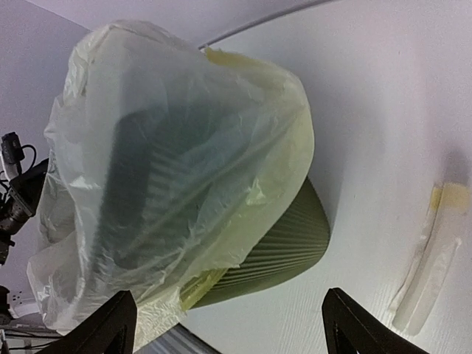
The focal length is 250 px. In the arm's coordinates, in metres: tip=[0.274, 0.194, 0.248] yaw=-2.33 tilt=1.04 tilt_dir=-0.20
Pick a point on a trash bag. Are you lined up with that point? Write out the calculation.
Trash bag: at (181, 155)
Where the gripper would land if it went straight down: (367, 269)
Offset right in the picture ≈ -0.016 m
Offset up in the picture ≈ 0.068 m
Picture right, in the arm's axes = (cos(yaw), sin(yaw)) = (cos(-2.33), sin(-2.33)) = (-0.688, -0.725)
Picture up, in the arm's axes = (-sin(yaw), cos(yaw)) = (0.725, -0.688)
Move = offset right * picture right + offset up * picture up = -0.016 * (-0.688, -0.725) + 0.068 * (0.725, -0.688) = (0.060, -0.035) m
Target = tip + move = (0.274, 0.194) + (0.060, -0.035) = (0.334, 0.159) m
Distance to move = sqrt(0.060^2 + (-0.035)^2) = 0.069 m
Lined up (within 0.02 m)? 0.069 >= 0.02, so no
